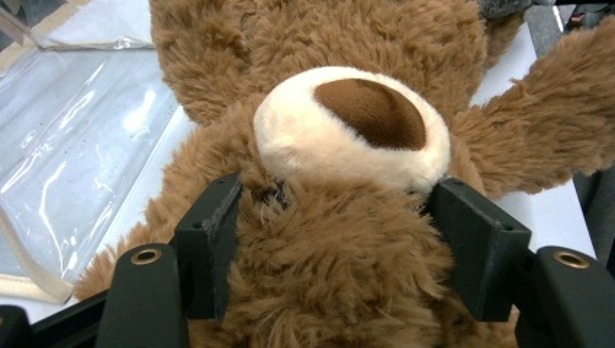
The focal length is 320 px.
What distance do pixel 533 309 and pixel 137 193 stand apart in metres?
0.226

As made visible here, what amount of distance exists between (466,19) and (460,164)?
0.087 metres

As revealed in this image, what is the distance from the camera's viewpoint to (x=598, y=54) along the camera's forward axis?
0.368 ft

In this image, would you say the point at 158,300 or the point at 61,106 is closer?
the point at 158,300

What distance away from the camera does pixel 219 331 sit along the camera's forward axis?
0.256 ft

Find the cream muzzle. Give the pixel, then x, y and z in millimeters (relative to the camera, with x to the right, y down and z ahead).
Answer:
(347, 123), at (11, -14, 88)

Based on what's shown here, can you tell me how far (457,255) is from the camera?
0.081 meters

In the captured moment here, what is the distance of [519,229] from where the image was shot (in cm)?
7.0

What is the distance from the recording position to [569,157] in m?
0.119

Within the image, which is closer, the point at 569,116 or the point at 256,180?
the point at 256,180

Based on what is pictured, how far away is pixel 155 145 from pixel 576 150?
0.826ft

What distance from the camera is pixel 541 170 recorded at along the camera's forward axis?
0.124 meters

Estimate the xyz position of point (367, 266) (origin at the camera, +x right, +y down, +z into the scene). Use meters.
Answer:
(0.015, 0.023, 0.078)

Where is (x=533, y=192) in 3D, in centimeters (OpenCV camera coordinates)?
(9.7, 0.8, 13.5)

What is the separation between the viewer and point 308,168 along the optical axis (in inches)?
3.47

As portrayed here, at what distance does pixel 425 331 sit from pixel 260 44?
14.6 centimetres

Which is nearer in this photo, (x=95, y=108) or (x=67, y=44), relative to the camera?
(x=95, y=108)

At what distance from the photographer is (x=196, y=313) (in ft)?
0.234
